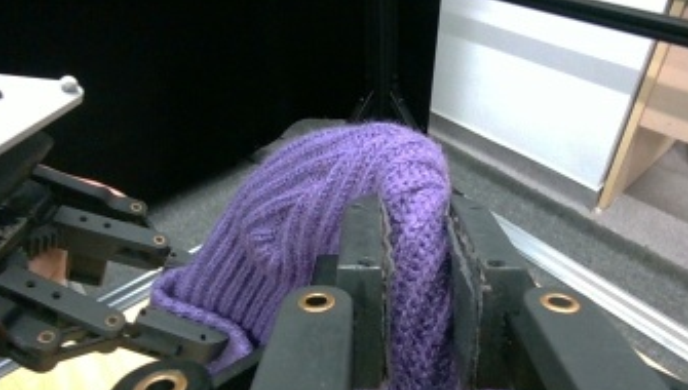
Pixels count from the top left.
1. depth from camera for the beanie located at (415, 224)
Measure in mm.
The depth is 96 millimeters.
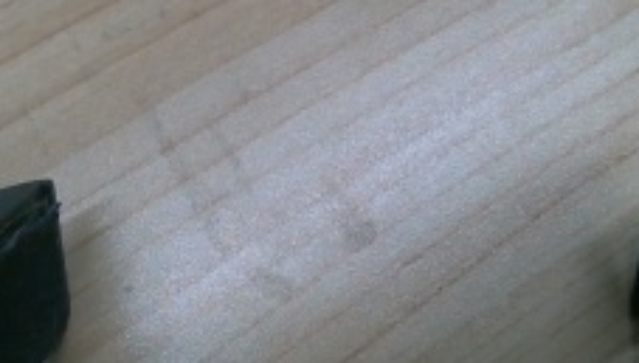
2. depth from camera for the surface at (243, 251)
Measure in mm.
The depth is 102 millimeters.
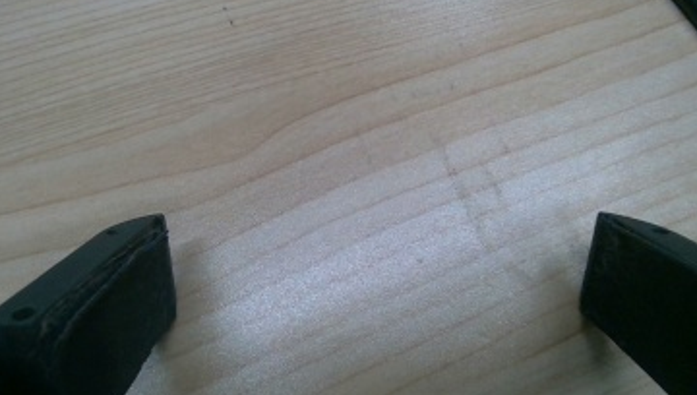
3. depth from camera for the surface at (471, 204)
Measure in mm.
The depth is 108 millimeters.
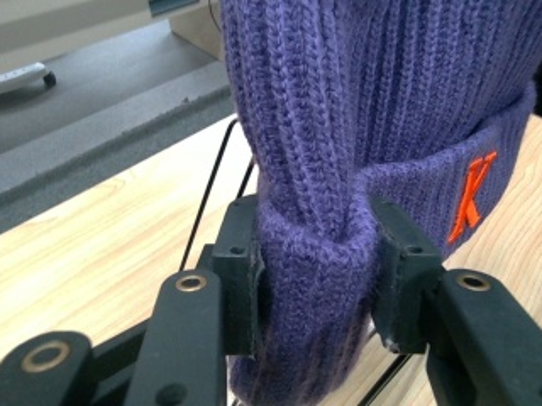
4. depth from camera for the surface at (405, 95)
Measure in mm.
The depth is 96 millimeters.
